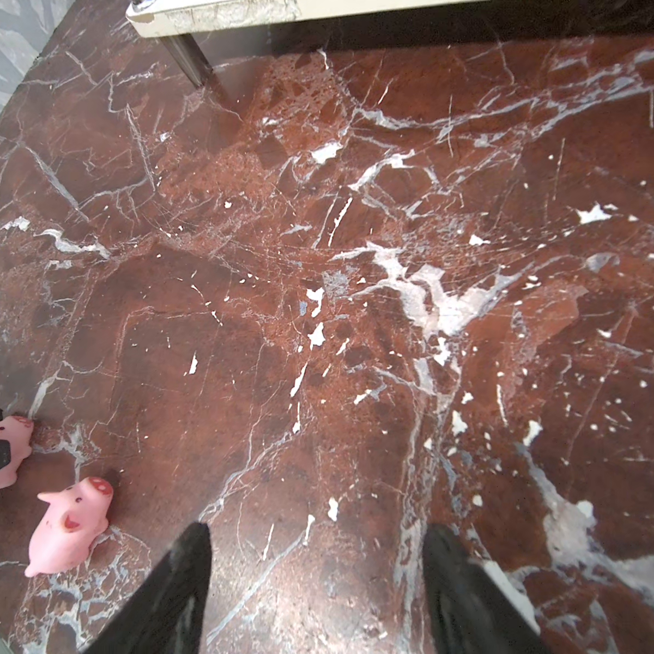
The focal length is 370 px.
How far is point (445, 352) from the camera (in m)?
0.18
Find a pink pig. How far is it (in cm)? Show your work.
Location: (72, 523)
Opposite edges: (39, 523), (99, 533)
Size in the image = √((99 - 39)² + (533 - 523)²) = 61 px
Real size ≈ 3.2 cm
Distance from the camera = focal length · real size / size in the image = 370 · 3.2 / 61 = 19.4 cm
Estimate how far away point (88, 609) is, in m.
0.20
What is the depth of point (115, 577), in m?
0.20
